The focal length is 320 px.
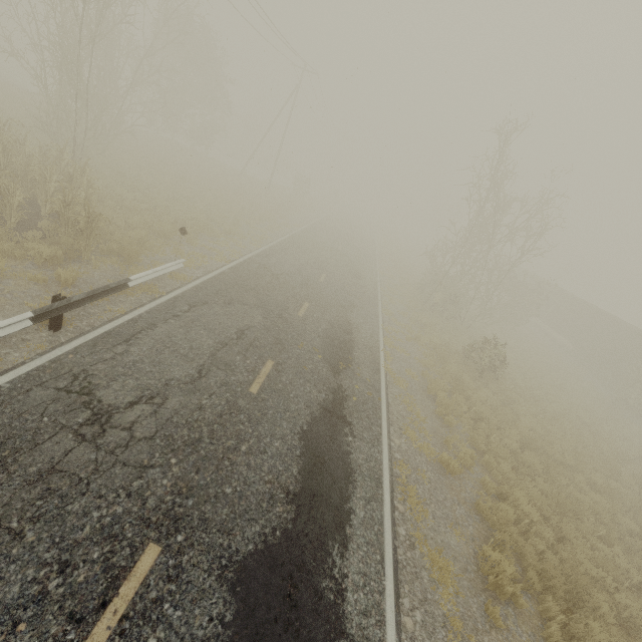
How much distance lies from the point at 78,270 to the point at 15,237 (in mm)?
1868

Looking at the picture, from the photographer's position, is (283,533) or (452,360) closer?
(283,533)

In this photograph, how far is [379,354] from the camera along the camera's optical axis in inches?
502

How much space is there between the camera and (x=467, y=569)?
6461mm

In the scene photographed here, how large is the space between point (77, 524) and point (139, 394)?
2391 millimetres

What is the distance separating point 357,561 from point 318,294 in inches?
433

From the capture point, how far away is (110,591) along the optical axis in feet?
12.2

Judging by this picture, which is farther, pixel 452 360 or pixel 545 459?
pixel 452 360

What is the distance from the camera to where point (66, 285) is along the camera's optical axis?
8164 millimetres

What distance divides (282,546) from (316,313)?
894 cm

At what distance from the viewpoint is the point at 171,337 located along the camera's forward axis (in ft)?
26.1

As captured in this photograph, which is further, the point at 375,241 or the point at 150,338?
the point at 375,241

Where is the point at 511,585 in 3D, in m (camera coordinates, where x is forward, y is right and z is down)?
(6.26, 3.71, 5.15)

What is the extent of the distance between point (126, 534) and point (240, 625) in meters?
1.85

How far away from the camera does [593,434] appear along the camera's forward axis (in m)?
15.6

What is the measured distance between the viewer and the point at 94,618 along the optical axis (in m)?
3.48

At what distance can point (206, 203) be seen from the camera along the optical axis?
19.4 metres

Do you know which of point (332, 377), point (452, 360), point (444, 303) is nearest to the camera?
point (332, 377)

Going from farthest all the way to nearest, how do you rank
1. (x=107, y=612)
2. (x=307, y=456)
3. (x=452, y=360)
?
(x=452, y=360) > (x=307, y=456) > (x=107, y=612)

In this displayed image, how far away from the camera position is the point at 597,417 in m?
17.8
